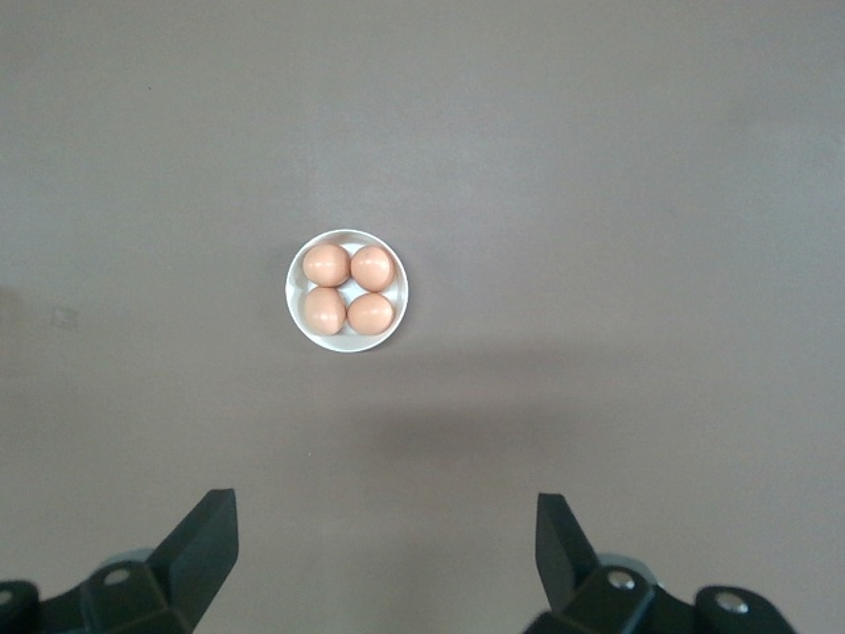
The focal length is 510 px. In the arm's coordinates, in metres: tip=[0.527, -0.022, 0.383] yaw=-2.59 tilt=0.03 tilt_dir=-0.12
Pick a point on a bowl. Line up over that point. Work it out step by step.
Bowl: at (347, 340)
Going straight down, the gripper lands at: (420, 340)
Error right in the image ~ -0.072 m
Error up in the image ~ 0.007 m
Image right, in the arm's axes = (cos(yaw), sin(yaw)) = (cos(-2.59), sin(-2.59)) = (-0.852, -0.524)
Image up, in the arm's axes = (-sin(yaw), cos(yaw)) = (0.524, -0.852)
Move = error right * image right + error up * image up = -0.072 * (-0.852, -0.524) + 0.007 * (0.524, -0.852) = (0.065, 0.032) m
Target = tip + move = (0.527, -0.022) + (0.065, 0.032) = (0.592, 0.010) m
Length of the move = sqrt(0.065**2 + 0.032**2) = 0.072 m
Already lined up (within 0.02 m)? 0.072 >= 0.02, so no
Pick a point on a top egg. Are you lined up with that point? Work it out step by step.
Top egg: at (326, 260)
Going straight down, the gripper lands at: (420, 340)
Error right in the image ~ -0.086 m
Error up in the image ~ 0.085 m
Image right, in the arm's axes = (cos(yaw), sin(yaw)) = (cos(-2.59), sin(-2.59)) = (-0.852, -0.524)
Image up, in the arm's axes = (-sin(yaw), cos(yaw)) = (0.524, -0.852)
Move = error right * image right + error up * image up = -0.086 * (-0.852, -0.524) + 0.085 * (0.524, -0.852) = (0.118, -0.027) m
Target = tip + move = (0.527, -0.022) + (0.118, -0.027) = (0.645, -0.049) m
Length of the move = sqrt(0.118**2 + (-0.027)**2) = 0.121 m
Lined up (within 0.02 m)? 0.121 >= 0.02, so no
